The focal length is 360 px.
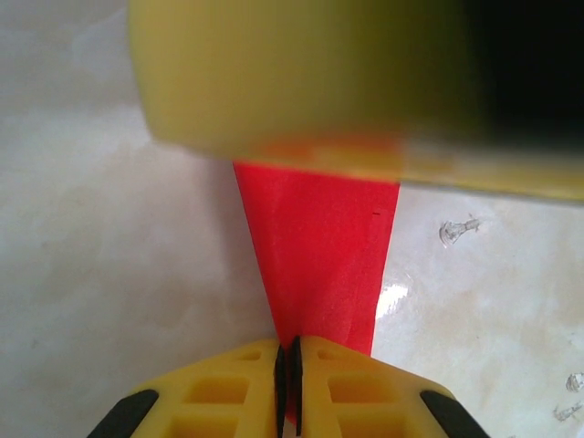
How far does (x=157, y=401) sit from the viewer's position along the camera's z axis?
6.0 centimetres

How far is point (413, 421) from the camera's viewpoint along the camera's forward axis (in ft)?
0.18

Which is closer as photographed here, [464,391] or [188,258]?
[188,258]

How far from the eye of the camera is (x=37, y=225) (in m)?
0.08

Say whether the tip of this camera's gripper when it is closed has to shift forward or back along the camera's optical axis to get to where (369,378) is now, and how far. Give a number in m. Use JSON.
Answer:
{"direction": "back", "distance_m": 0.023}

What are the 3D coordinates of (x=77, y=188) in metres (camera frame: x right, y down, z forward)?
(-0.047, -0.008, 0.081)

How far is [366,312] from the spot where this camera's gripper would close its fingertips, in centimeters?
2.4

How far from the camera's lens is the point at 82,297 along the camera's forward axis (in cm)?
8.2

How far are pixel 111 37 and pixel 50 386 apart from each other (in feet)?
0.27

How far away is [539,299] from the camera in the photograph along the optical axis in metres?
0.12

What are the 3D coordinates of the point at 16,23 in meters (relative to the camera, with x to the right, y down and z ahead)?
(-0.058, -0.043, 0.077)

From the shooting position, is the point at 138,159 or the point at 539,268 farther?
the point at 539,268

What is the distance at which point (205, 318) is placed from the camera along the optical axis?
0.292 ft

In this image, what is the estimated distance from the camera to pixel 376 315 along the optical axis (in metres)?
0.10

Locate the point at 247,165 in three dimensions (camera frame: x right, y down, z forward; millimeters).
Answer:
(-10, -14, 91)

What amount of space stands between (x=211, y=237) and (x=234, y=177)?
16 millimetres

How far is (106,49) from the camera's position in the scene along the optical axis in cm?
8.2

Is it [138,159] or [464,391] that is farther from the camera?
[464,391]

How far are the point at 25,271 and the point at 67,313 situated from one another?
13 millimetres

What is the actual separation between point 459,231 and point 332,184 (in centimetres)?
4.3

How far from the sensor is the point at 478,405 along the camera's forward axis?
0.11 meters

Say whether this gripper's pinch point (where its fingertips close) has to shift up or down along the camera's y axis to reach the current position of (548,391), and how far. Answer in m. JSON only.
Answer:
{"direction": "down", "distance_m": 0.022}

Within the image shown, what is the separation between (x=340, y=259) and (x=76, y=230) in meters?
0.07

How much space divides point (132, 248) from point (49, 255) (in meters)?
0.02

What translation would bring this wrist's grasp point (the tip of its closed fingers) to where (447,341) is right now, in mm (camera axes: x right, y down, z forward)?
(48, 2, 13)
